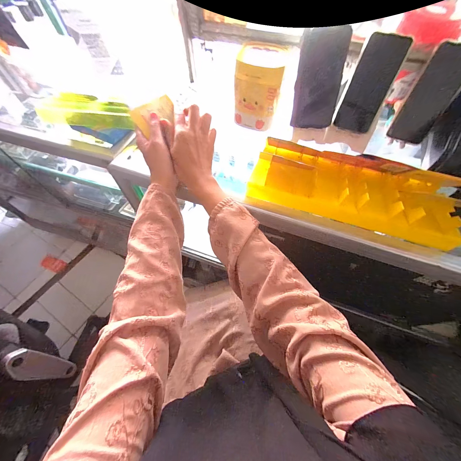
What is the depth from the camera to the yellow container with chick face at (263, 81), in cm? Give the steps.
Opposite edges: (264, 44), (248, 128)
Physical span across the line of sight ≈ 18.9 cm
Apparent span = sqrt((264 - 248)^2 + (128 - 44)^2) = 86 px
Focal length ≈ 210 px
Depth = focal length * physical span / apparent span = 210 * 18.9 / 86 = 46.2 cm
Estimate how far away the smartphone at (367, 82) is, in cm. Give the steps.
Opposite edges: (394, 33), (346, 131)
Physical span across the line of sight ≈ 21.1 cm
Apparent span = sqrt((394 - 346)^2 + (131 - 33)^2) = 109 px
Depth = focal length * physical span / apparent span = 210 * 21.1 / 109 = 40.7 cm
